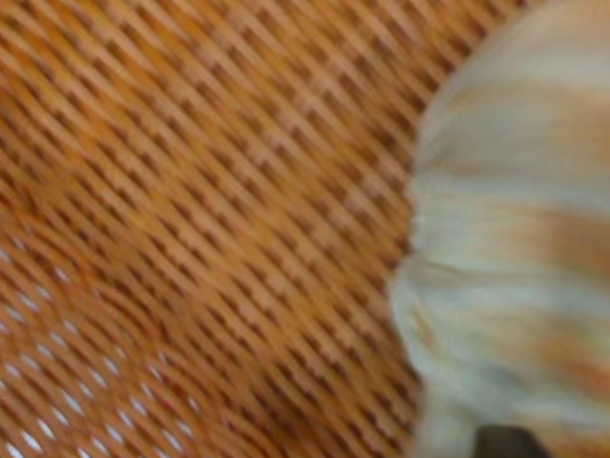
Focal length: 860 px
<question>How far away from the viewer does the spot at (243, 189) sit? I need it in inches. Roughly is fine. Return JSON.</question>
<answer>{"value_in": 9}</answer>
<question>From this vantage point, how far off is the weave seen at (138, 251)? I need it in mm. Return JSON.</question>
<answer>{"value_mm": 224}</answer>
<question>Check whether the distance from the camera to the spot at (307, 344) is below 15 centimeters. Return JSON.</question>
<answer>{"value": false}</answer>
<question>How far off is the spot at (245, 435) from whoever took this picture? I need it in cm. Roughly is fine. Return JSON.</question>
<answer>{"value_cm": 22}</answer>
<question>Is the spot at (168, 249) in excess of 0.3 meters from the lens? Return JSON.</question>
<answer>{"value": false}</answer>
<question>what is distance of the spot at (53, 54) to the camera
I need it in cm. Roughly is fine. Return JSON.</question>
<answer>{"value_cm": 22}</answer>
